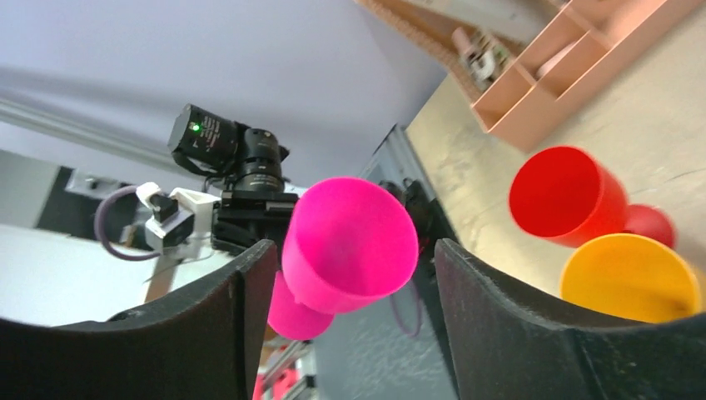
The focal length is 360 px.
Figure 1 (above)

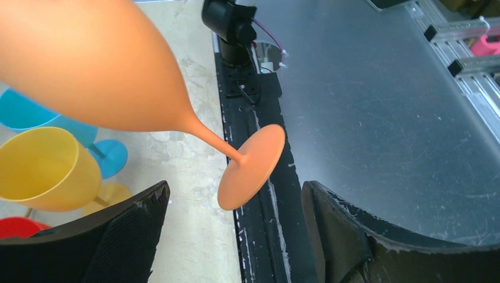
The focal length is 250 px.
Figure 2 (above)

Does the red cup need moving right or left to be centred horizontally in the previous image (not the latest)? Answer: Left
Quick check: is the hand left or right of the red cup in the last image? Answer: Right
